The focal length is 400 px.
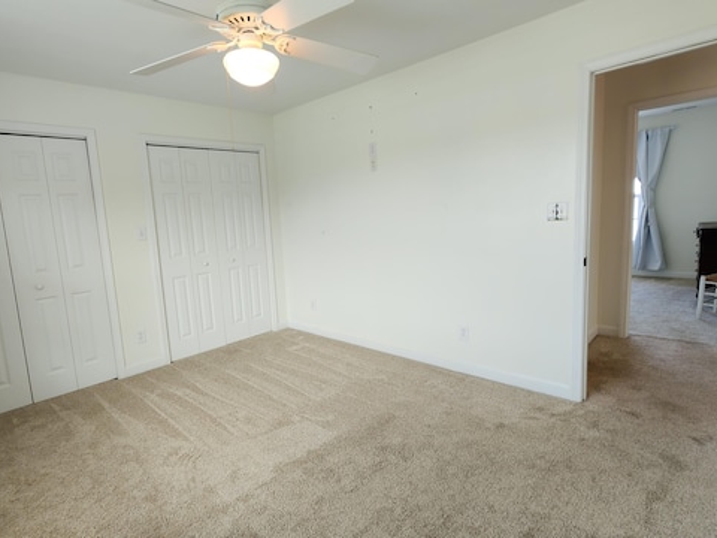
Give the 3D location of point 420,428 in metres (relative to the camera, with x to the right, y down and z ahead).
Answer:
(0.36, 0.94, 2.44)

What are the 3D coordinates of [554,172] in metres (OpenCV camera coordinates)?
(1.21, -0.60, 2.65)

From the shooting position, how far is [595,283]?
3925 millimetres

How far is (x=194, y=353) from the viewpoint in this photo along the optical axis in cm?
375

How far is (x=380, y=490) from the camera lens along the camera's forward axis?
1902 millimetres

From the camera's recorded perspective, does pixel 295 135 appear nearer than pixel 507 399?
No

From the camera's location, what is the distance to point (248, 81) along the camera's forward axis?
176 cm

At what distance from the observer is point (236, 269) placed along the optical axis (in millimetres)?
4091

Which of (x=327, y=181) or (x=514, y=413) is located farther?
(x=327, y=181)

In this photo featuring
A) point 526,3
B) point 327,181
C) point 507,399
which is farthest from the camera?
point 327,181

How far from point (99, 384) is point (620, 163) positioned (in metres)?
4.87

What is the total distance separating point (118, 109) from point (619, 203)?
439 cm

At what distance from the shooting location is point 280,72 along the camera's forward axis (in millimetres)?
2982

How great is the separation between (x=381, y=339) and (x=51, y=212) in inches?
113

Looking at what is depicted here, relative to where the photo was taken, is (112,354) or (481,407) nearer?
(481,407)

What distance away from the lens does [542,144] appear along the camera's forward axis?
105 inches

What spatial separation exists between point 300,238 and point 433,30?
7.69ft

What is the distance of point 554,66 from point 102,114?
3.24 meters

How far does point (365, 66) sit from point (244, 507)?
7.33 ft

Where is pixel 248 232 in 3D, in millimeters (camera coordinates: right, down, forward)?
(-1174, -386, 4168)

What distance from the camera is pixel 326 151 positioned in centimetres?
385

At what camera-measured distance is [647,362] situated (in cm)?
336

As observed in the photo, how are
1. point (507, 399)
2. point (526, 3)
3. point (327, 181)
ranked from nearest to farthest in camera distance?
point (526, 3) < point (507, 399) < point (327, 181)
